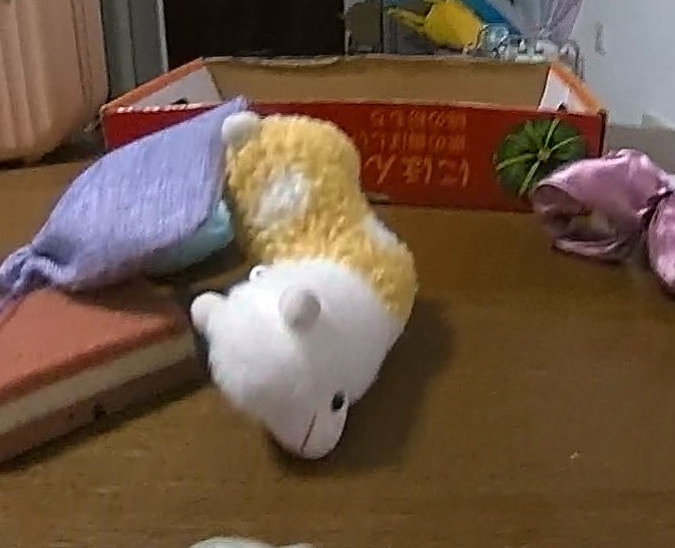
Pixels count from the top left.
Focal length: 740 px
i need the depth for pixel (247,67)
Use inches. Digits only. 26.9
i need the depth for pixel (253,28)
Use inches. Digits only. 187.9
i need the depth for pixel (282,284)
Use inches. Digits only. 9.6
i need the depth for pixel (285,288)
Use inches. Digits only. 9.5
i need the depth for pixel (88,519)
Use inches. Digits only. 8.9
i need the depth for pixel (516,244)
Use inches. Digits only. 16.8
